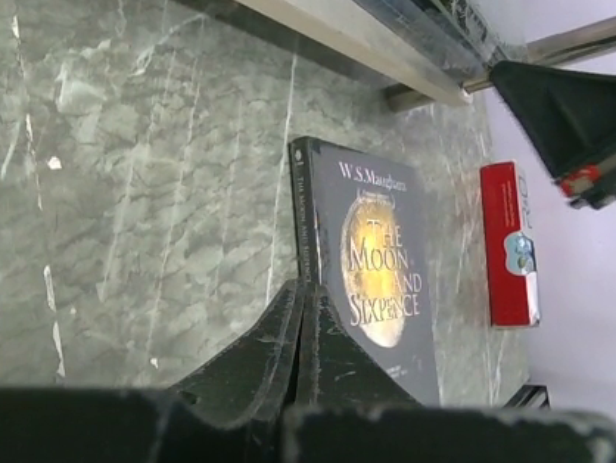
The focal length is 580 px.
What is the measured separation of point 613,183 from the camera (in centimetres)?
28.0

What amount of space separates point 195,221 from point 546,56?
0.29 m

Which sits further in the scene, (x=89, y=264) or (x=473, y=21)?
(x=473, y=21)

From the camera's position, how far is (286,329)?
10.8 cm

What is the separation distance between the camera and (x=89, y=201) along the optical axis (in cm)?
25.3

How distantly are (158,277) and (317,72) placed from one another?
20.8cm

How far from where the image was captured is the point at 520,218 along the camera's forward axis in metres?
0.63

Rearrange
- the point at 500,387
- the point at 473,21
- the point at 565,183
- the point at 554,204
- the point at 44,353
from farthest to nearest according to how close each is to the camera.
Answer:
the point at 554,204 > the point at 500,387 > the point at 473,21 > the point at 565,183 > the point at 44,353

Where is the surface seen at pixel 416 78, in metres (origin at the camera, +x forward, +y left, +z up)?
(0.402, -0.076, 0.107)

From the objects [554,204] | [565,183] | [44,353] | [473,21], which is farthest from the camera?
[554,204]

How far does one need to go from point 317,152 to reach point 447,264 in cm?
23.6

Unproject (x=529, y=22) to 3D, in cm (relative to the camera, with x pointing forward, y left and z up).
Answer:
(72.5, -28.5, 26.8)

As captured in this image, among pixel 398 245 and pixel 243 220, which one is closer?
pixel 243 220

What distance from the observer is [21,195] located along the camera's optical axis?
22.9 centimetres

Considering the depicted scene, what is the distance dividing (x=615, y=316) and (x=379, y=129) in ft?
1.41

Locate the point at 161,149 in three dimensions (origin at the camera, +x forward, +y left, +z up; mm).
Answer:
(289, 72, 41)

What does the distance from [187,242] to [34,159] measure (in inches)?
3.32

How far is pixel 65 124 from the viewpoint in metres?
0.25

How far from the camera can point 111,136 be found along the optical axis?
0.27 m

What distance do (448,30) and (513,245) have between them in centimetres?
32.2

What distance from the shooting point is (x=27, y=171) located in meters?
0.23

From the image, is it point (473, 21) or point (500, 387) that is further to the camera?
point (500, 387)

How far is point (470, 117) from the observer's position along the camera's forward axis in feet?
2.18
